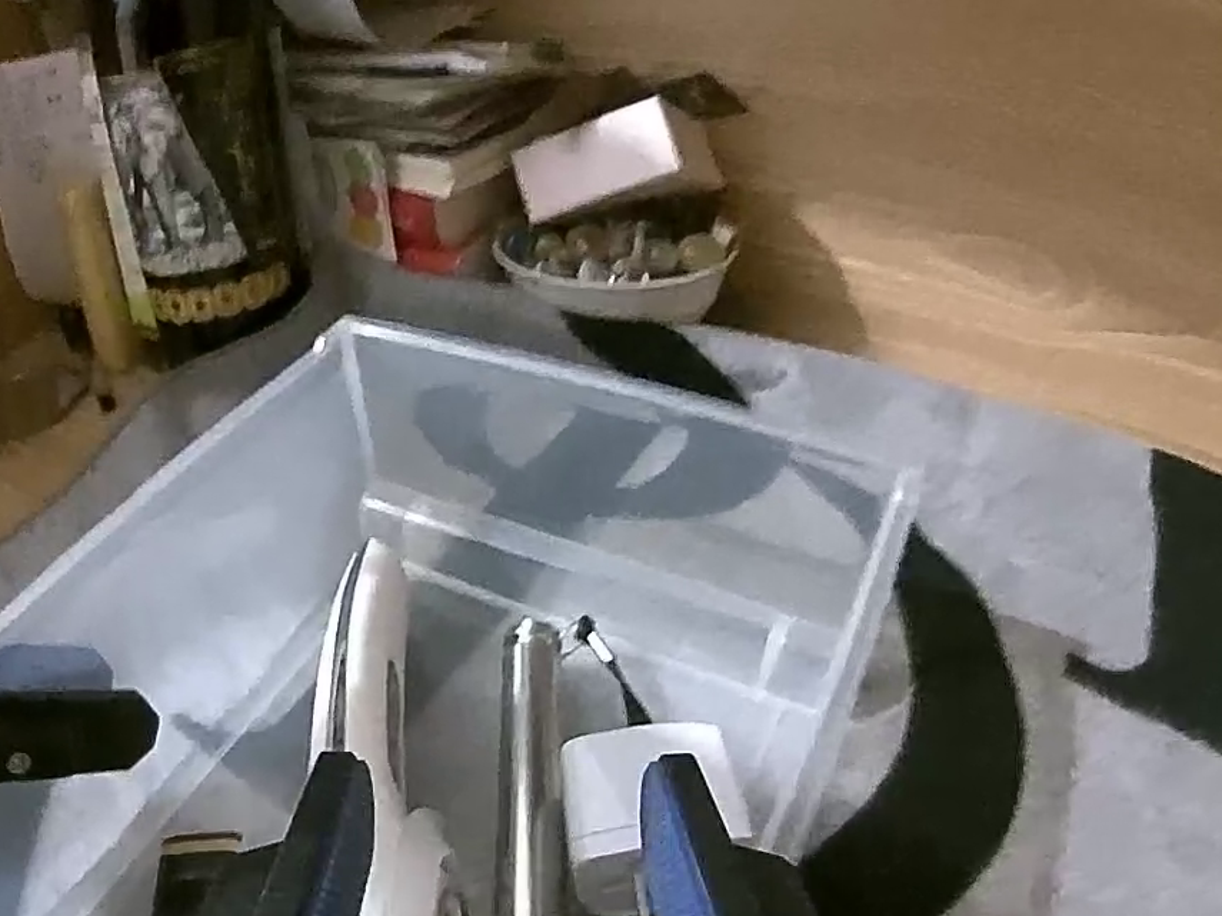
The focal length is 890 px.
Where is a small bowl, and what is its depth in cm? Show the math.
Pixel: (662, 300)
Opposite edges: (516, 284), (722, 284)
Size in the image = 722 − 516 = 206 px
Physical size ≈ 8.6 cm
Distance = focal length × physical size ÷ size in the image = 890 × 8.6 ÷ 206 = 37.2 cm
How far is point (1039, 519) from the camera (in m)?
0.27
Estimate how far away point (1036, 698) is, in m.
0.22
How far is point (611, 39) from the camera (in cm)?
36.4
